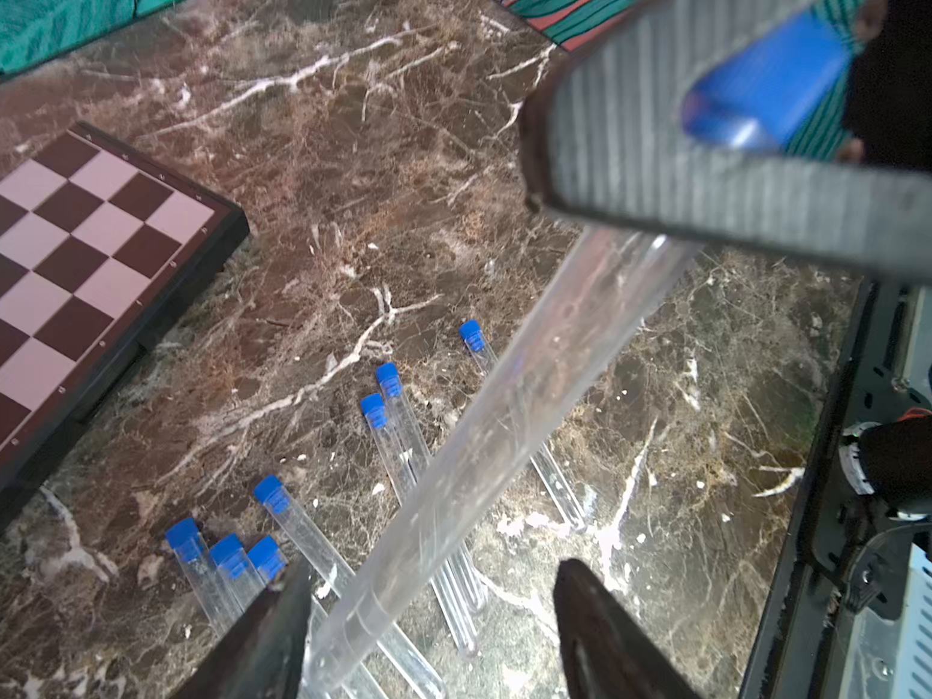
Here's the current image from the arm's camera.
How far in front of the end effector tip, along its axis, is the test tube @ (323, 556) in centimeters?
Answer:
Around 10.3 cm to go.
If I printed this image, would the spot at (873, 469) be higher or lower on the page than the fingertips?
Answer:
In the image, the spot at (873, 469) appears higher than the fingertips.
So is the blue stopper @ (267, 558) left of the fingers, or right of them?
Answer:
I'm going with left.
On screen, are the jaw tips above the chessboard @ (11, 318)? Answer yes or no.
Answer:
No.
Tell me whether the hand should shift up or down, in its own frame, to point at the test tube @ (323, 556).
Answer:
To aim directly at the test tube @ (323, 556), the end effector must shift, in its own frame, down.
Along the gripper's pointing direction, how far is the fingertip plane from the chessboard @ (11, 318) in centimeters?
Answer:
Approx. 16.5 cm.
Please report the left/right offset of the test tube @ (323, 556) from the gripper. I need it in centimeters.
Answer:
6.3 cm to the left to line up with the test tube @ (323, 556).
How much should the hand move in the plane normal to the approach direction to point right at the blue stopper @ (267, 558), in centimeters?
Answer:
The alignment correction needed for the blue stopper @ (267, 558) in the end effector's frame is 9.4 cm to the left and 12.1 cm down.
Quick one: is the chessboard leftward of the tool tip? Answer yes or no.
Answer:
Yes.
